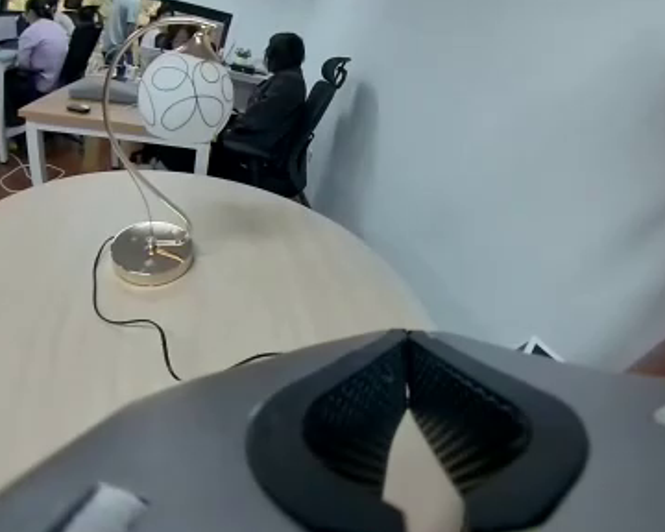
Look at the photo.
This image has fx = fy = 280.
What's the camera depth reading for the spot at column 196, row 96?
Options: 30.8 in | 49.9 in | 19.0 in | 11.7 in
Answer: 11.7 in
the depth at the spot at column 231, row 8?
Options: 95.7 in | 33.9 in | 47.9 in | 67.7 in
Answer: 95.7 in
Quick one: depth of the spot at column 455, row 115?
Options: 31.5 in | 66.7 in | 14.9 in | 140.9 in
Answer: 31.5 in
